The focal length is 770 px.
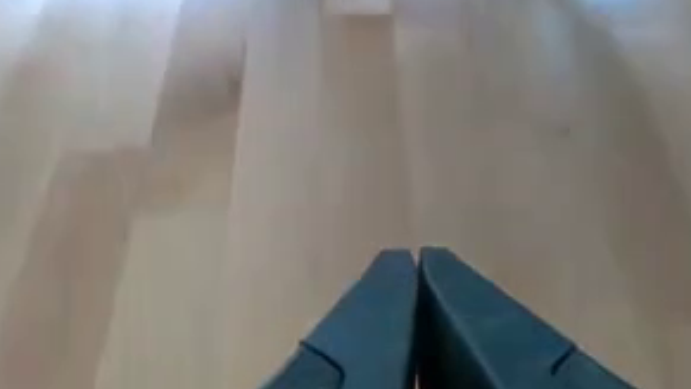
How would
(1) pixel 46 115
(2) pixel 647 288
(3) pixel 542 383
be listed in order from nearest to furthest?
(3) pixel 542 383 → (2) pixel 647 288 → (1) pixel 46 115

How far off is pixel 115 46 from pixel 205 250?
0.187 m

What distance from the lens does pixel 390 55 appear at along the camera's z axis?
1.578 ft

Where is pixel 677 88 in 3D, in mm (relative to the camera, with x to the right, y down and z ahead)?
(199, -64, 456)

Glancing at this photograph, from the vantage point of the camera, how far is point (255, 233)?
38.5cm

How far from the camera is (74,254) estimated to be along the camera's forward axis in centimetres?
37.7

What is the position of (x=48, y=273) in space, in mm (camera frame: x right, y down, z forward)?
(-142, 38, 370)

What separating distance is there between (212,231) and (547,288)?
0.539 ft

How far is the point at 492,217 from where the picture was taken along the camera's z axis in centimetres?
39.0

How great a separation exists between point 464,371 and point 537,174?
13.53 inches

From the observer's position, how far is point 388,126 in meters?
0.437

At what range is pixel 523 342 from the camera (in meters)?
0.074

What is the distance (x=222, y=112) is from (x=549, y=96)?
19.3 cm

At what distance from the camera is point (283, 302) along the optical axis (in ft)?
1.171

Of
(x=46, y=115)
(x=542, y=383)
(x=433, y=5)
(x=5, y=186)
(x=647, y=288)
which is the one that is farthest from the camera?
(x=433, y=5)

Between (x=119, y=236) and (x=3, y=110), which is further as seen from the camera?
(x=3, y=110)

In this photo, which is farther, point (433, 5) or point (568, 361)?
point (433, 5)

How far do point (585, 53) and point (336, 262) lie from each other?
22.5cm

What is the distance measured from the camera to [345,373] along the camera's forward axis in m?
0.069

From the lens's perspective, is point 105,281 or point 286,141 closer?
point 105,281

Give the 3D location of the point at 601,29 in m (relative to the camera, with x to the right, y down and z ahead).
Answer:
(0.168, -0.108, 0.497)

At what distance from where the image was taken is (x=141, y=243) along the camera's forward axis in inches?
15.07

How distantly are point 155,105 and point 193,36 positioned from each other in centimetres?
7.0
